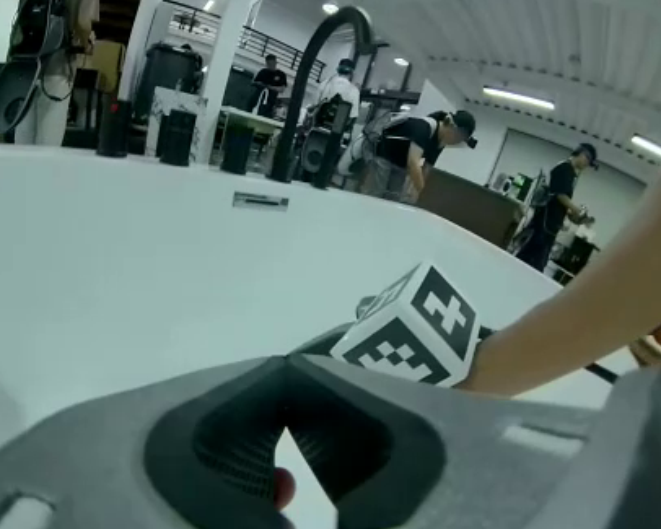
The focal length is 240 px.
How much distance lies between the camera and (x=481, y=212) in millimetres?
1068

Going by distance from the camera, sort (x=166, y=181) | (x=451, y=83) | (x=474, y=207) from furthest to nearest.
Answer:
1. (x=451, y=83)
2. (x=474, y=207)
3. (x=166, y=181)

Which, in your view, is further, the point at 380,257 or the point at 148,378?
the point at 380,257

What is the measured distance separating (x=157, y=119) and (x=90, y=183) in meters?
1.909

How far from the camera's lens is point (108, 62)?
3.908ft

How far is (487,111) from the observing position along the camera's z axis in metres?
4.358

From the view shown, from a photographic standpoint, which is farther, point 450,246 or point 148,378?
point 450,246

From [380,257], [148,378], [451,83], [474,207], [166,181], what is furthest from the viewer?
[451,83]

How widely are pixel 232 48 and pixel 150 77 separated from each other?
36.19 inches

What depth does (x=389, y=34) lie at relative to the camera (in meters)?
2.850

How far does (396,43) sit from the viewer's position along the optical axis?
301.8cm

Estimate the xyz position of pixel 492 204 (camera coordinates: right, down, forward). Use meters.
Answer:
(0.748, -0.259, 1.031)

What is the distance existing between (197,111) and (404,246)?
6.526 ft

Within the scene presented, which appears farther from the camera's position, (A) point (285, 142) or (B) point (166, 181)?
(A) point (285, 142)

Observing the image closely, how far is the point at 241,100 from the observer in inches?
95.15

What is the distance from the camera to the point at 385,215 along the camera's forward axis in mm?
659

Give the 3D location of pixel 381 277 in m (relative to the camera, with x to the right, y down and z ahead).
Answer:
(0.160, 0.041, 0.770)

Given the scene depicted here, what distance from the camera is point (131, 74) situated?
5.011 ft

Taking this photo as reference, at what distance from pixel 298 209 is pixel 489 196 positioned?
99.7cm

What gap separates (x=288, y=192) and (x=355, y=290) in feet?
1.220

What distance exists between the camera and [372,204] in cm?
61.1

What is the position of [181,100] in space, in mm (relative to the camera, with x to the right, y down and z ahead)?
(-1168, -1334, 1487)

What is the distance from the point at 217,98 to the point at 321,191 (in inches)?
94.87
